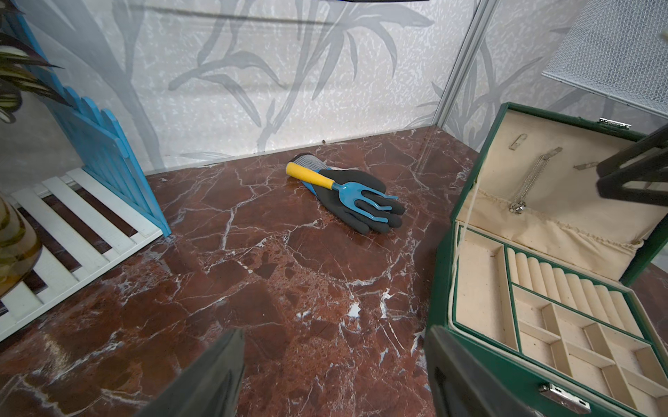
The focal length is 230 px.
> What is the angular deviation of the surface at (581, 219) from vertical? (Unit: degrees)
22°
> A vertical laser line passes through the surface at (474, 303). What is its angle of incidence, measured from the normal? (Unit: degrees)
6°
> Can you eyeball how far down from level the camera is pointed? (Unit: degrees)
43°
